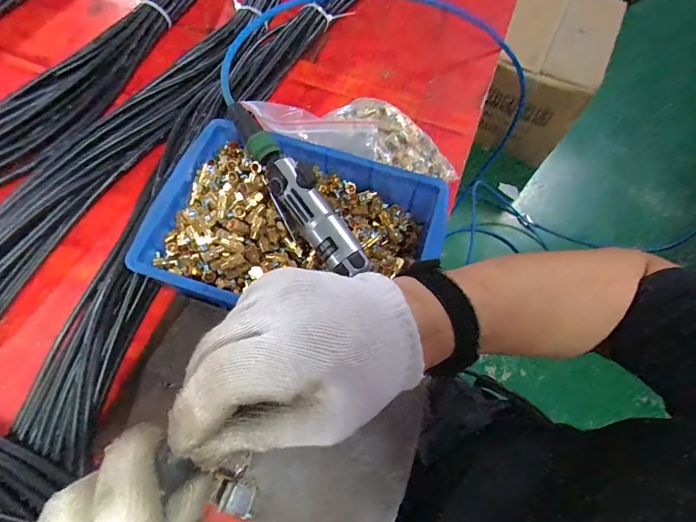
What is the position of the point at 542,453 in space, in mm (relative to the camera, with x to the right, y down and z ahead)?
(173, 171, 363)

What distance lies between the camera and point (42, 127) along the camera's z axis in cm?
55.6

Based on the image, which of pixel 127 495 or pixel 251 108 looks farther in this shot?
pixel 251 108

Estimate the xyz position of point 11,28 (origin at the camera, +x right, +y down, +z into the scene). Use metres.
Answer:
(-0.529, -0.366, 0.641)

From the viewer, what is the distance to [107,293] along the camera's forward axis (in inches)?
17.37

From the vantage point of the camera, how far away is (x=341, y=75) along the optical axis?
63.5cm

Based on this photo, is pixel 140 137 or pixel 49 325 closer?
pixel 49 325

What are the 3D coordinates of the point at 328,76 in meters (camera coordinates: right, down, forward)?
(-0.030, -0.287, 0.635)

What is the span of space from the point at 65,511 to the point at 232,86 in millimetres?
506

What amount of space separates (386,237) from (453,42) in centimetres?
36.8

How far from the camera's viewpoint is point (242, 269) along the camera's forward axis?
42.2cm

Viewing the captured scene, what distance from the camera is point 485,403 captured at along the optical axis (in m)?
0.38

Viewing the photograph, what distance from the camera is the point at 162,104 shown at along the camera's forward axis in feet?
1.85

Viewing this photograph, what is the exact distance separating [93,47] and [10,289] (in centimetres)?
35.5

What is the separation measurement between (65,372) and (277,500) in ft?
0.81

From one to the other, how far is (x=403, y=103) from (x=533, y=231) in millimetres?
1133

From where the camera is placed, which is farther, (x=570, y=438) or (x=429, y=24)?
(x=429, y=24)

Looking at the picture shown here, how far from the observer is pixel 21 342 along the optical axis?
0.46m

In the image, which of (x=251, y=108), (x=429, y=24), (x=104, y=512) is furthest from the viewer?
(x=429, y=24)

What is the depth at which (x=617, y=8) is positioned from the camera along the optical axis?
1324mm

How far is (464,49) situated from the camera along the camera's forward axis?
0.63 m

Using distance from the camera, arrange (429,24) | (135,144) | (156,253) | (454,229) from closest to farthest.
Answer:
(156,253) → (135,144) → (429,24) → (454,229)

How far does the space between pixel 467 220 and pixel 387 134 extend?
1.01 m
